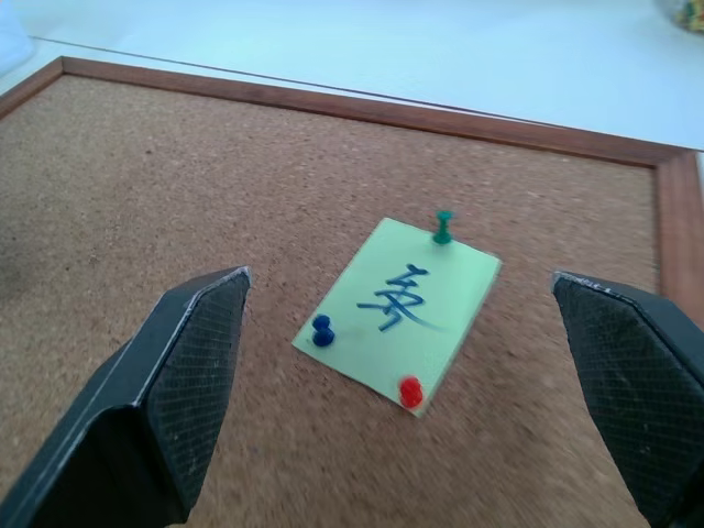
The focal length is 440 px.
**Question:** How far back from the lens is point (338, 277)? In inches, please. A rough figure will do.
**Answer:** Somewhere near 7 in.

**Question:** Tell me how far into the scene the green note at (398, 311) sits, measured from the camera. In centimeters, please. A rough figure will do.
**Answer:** 16 cm or so.

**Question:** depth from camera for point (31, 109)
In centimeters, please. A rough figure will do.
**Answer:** Around 27 cm.

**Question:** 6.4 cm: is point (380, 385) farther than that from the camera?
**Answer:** yep

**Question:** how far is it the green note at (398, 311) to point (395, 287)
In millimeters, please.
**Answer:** Roughly 11 mm in a straight line.

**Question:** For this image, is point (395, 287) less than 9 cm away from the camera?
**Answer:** nope

